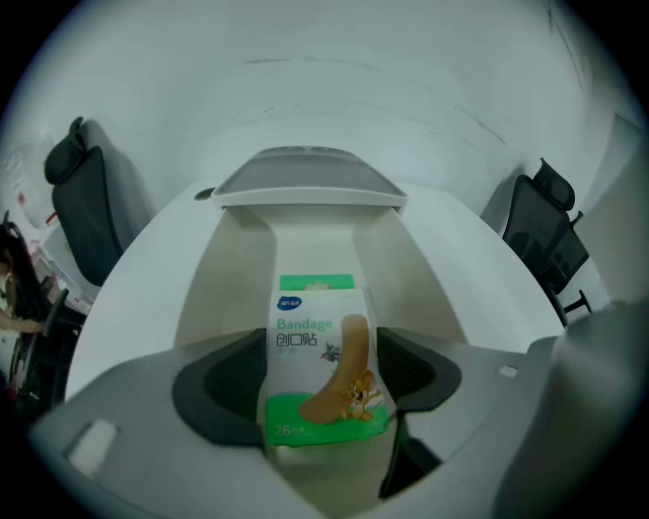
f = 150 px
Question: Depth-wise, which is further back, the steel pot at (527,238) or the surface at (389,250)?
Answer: no steel pot in this image

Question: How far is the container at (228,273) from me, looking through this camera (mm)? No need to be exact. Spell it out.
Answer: one hundred eighteen millimetres

